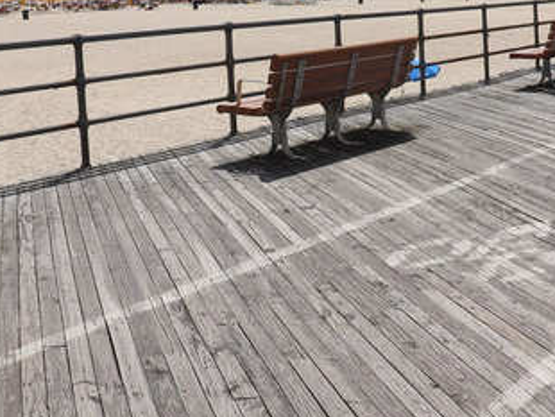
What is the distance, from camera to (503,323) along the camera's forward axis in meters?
3.76

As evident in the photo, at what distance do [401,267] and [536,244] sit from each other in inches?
36.9

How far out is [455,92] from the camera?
10.5 meters

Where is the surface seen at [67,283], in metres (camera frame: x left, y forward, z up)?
(1.16, 4.53, -0.41)

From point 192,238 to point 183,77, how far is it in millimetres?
19905

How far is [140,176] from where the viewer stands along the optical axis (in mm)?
6794

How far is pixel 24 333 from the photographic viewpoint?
395 centimetres

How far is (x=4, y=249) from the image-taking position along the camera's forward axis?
514 cm

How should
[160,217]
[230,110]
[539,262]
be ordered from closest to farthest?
[539,262]
[160,217]
[230,110]

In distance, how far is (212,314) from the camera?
4.03 meters

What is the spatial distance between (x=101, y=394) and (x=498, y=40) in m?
30.1

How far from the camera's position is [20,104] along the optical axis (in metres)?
20.0

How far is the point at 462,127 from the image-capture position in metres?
8.28

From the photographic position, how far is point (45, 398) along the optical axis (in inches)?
132

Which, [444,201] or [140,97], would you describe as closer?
[444,201]

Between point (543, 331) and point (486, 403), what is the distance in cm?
72

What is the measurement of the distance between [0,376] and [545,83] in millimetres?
9145

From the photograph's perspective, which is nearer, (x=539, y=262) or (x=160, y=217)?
(x=539, y=262)

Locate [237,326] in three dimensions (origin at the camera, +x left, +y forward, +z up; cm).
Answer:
(19, 388, -56)

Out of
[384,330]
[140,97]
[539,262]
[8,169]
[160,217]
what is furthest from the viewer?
[140,97]

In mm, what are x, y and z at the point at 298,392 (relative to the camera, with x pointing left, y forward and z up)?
(-90, 3262, -743)

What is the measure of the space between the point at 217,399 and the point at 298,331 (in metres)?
0.66

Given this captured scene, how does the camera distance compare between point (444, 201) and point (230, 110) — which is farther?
point (230, 110)
